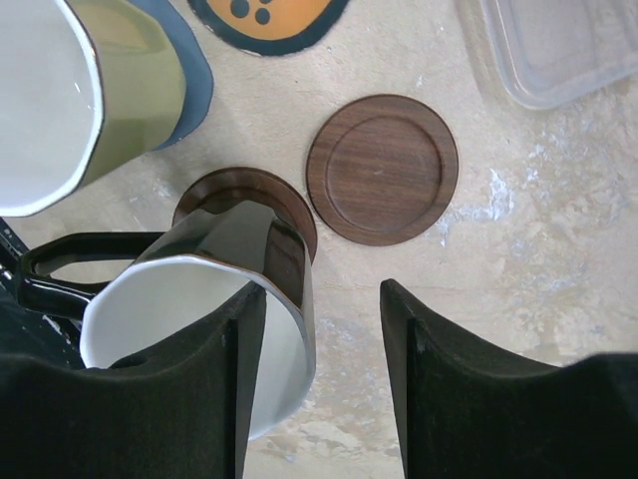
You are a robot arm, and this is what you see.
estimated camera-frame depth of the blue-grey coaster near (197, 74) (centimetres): 21.2
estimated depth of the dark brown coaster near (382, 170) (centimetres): 23.1
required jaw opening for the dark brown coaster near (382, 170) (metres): 0.089
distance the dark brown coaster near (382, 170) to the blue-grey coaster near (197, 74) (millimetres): 116
